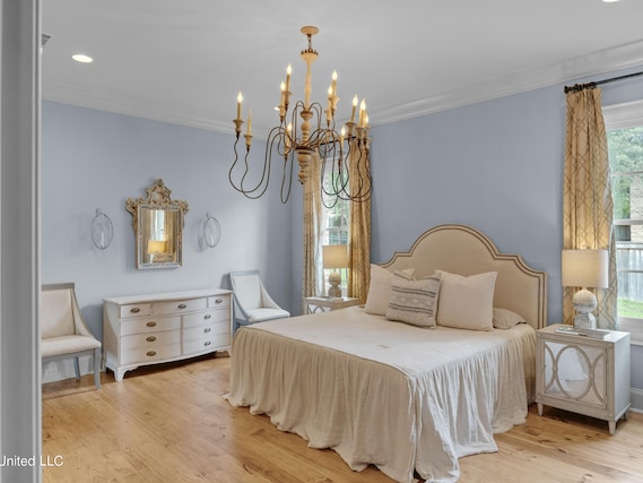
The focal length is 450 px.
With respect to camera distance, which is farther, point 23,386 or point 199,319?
point 199,319

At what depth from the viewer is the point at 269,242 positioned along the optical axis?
19.7 feet

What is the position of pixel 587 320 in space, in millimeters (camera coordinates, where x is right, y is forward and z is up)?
(1913, 3231, -570)

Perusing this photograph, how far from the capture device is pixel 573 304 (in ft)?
11.0

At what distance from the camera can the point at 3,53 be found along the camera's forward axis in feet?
1.41

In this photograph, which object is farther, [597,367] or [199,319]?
[199,319]

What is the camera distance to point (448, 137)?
444 centimetres

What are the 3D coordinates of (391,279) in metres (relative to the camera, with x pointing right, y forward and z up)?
(0.64, 4.11, -0.35)

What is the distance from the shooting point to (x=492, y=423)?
3.02 meters

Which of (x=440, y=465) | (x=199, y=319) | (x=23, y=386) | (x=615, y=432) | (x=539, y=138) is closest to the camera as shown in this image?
(x=23, y=386)

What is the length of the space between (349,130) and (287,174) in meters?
3.78

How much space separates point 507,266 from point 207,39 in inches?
119

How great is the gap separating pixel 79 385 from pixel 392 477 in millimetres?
3099

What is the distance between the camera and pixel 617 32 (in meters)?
3.04

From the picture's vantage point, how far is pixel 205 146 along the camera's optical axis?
17.6 ft

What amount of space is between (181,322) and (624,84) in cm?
443

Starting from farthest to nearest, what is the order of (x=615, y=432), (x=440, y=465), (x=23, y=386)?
(x=615, y=432) > (x=440, y=465) > (x=23, y=386)

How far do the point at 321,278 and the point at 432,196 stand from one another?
6.38ft

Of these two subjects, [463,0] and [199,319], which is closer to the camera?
[463,0]

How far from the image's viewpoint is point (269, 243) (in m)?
6.01

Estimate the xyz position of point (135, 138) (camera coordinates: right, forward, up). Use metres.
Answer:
(-1.97, 4.79, 1.09)

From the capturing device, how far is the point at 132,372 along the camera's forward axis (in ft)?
14.7

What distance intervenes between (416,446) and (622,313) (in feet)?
7.10
